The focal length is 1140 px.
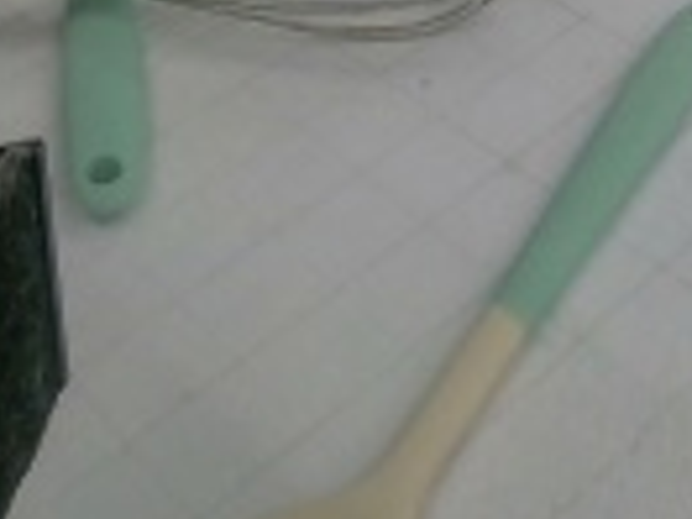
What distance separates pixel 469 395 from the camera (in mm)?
194

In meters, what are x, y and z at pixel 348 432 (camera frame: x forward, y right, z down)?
(0.196, 0.001, 0.029)

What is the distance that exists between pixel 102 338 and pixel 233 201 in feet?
0.129

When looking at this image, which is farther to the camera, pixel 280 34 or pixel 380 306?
pixel 280 34

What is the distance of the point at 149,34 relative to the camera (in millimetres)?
268

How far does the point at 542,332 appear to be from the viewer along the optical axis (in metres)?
0.206

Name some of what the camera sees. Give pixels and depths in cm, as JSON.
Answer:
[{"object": "pastry brush", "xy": [442, 442], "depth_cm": 18.8}]

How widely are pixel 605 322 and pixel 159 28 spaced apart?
128mm

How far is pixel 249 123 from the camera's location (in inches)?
9.69

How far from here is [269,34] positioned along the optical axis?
0.265m

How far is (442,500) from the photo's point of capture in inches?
7.35

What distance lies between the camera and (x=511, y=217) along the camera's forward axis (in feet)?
0.737

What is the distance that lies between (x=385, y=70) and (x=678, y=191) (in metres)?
0.071

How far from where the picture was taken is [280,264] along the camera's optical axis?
8.65 inches

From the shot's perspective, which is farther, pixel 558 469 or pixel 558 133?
pixel 558 133

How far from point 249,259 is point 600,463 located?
0.076 m

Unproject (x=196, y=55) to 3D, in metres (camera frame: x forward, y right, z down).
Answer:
(0.262, -0.035, -0.048)

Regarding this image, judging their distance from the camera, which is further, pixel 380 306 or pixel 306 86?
pixel 306 86
